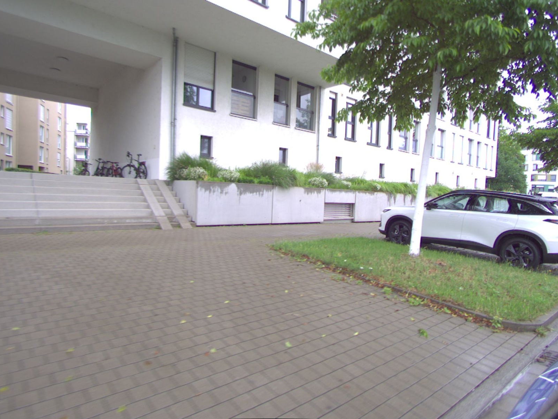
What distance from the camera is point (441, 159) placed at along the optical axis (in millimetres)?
26934

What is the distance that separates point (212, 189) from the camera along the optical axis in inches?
413

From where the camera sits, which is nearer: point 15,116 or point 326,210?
point 326,210

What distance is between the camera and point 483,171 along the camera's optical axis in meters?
32.7

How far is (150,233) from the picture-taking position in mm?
8586

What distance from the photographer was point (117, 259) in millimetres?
5655

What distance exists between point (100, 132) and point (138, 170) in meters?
7.50

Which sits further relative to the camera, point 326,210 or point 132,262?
point 326,210

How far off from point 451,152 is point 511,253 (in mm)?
22434

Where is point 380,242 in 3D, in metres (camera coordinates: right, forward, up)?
(2.49, 8.59, -0.79)

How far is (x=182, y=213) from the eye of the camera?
405 inches

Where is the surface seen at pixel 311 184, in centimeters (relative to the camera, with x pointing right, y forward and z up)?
(126, 1366, 93)

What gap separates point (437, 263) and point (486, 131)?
104 ft

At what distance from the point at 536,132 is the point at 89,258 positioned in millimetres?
20715

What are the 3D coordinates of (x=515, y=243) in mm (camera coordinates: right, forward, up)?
(5140, 7650, -704)

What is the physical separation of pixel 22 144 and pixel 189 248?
177ft

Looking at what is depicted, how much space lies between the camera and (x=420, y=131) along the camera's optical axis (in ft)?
81.5

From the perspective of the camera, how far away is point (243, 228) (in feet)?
34.5

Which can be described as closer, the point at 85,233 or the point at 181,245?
the point at 181,245

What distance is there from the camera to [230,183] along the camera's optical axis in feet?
35.8

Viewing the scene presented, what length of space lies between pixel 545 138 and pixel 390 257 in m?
17.1

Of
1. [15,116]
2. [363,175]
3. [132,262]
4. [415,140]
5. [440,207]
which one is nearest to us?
[132,262]

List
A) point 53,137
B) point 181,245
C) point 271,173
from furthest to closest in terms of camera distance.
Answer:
point 53,137
point 271,173
point 181,245
